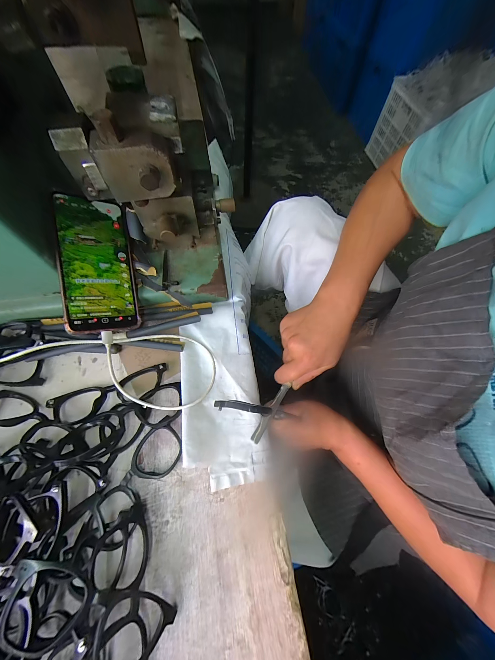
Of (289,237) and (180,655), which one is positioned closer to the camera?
(180,655)

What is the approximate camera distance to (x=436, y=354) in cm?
18.8

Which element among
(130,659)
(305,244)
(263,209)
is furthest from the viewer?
(263,209)

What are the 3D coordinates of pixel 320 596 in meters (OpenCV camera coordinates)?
(0.196, 0.712, 0.614)

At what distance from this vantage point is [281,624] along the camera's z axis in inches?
8.46

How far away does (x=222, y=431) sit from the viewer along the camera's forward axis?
0.278m

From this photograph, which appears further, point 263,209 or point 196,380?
point 263,209

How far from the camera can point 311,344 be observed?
0.261m

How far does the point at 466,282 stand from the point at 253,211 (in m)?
1.450

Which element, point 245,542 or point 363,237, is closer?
point 245,542

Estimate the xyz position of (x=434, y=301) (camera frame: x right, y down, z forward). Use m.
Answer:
(0.157, -0.024, 0.192)

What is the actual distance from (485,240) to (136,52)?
31.3cm

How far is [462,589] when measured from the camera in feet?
0.723

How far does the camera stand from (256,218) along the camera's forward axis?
1440 millimetres

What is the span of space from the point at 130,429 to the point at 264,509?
18.0cm

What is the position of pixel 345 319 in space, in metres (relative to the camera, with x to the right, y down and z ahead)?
(0.113, -0.012, 0.265)

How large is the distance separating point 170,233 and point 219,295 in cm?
10.2

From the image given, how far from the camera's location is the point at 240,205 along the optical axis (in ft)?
4.584

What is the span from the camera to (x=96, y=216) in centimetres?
28.0

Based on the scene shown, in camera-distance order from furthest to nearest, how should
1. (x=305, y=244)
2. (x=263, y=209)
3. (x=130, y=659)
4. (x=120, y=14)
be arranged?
(x=263, y=209)
(x=305, y=244)
(x=130, y=659)
(x=120, y=14)

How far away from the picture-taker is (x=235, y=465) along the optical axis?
10.25 inches

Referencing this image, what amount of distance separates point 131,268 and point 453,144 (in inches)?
14.08

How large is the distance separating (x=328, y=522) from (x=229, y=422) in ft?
0.943
